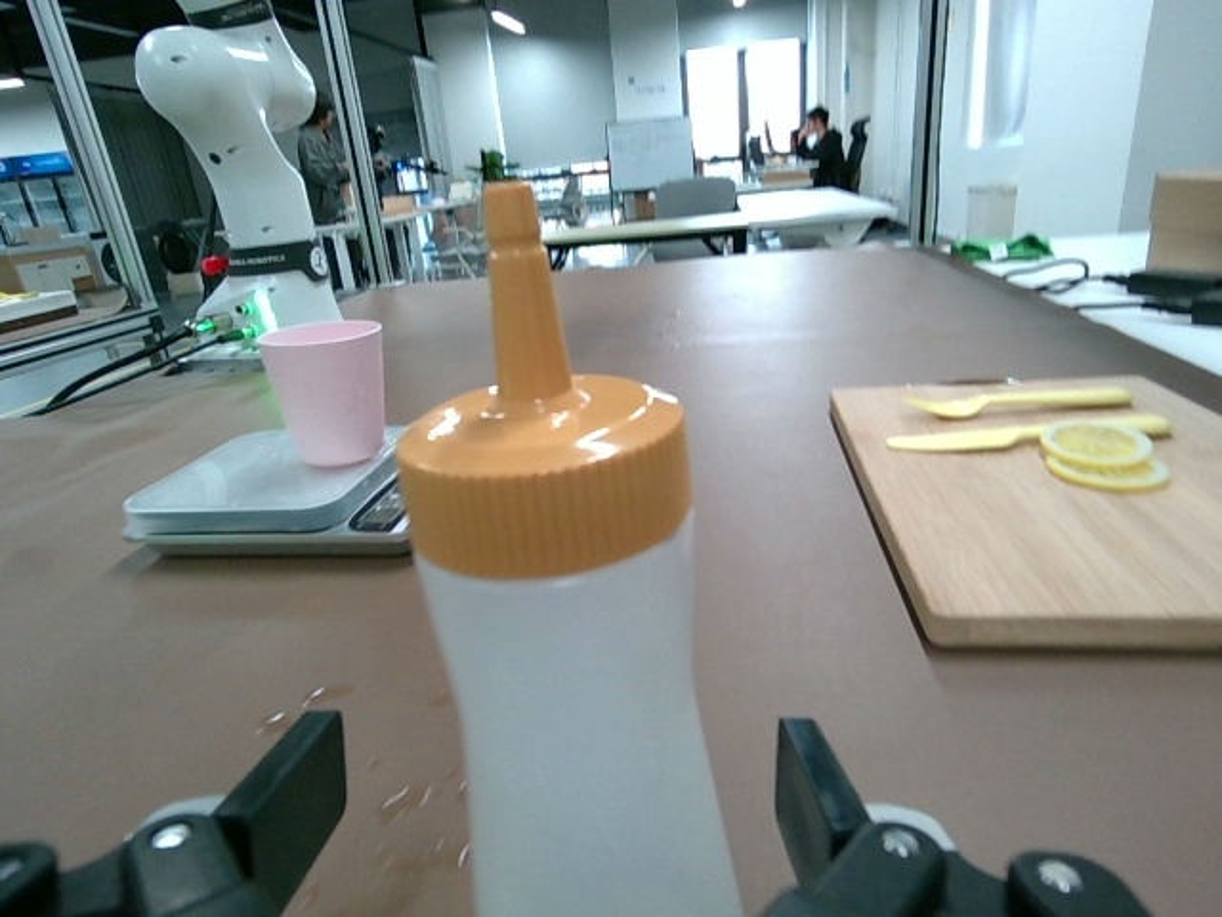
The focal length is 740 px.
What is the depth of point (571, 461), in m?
0.11
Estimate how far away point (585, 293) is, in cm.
128.7
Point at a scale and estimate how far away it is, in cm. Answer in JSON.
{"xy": [249, 497], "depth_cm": 44.6}
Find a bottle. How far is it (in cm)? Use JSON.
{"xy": [545, 482], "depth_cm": 10.9}
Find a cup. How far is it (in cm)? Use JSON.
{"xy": [325, 367], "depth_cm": 44.4}
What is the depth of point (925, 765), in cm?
25.4
